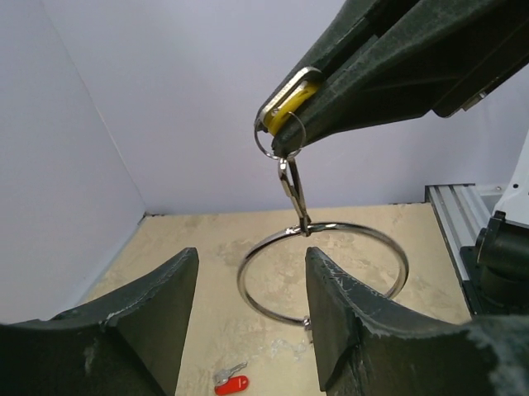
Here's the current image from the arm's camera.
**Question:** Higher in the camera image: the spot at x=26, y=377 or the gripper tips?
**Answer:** The gripper tips

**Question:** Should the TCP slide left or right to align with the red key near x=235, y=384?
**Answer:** Left

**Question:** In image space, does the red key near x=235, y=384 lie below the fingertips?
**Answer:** Yes

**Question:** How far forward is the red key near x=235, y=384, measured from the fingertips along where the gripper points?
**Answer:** 31 millimetres

